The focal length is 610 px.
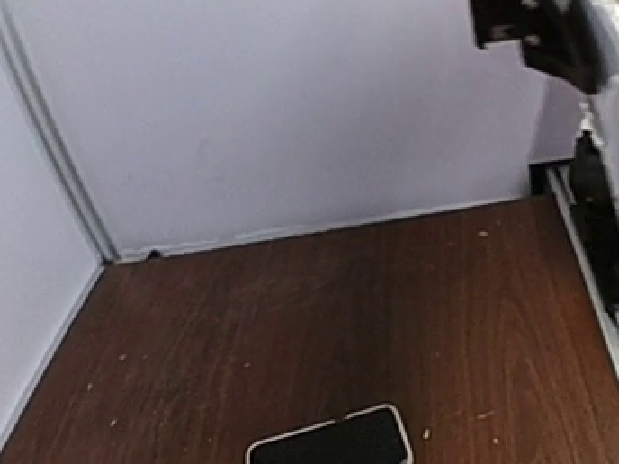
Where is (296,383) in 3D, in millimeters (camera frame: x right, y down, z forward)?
(-16, 161, 632)

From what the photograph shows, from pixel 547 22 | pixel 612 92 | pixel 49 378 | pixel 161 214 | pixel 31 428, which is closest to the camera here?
pixel 612 92

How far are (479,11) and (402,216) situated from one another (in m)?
0.560

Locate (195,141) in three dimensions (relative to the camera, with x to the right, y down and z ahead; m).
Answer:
(-0.170, -0.132, 0.880)

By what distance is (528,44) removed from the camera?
276mm

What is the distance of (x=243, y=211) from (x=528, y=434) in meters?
0.571

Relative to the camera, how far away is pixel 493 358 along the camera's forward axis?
0.572m

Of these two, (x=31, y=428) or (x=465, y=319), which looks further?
(x=31, y=428)

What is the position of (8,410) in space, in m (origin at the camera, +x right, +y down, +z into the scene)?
(-0.407, 0.237, 0.725)

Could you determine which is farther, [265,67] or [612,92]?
[265,67]

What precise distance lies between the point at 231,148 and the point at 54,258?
32.9cm

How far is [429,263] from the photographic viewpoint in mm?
731

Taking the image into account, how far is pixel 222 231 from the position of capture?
966 mm

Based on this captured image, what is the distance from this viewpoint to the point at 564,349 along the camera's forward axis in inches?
21.66

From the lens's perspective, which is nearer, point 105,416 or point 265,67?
point 105,416

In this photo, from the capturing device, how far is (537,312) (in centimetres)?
60.4

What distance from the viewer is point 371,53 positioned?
2.488ft

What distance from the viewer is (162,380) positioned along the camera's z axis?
697mm

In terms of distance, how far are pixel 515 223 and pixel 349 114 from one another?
26.7cm

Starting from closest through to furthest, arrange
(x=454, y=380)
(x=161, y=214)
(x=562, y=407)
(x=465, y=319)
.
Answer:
(x=562, y=407) → (x=454, y=380) → (x=465, y=319) → (x=161, y=214)

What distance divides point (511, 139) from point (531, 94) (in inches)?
2.77

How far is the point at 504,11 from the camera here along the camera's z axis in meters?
0.281

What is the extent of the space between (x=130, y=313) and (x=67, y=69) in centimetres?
37.5
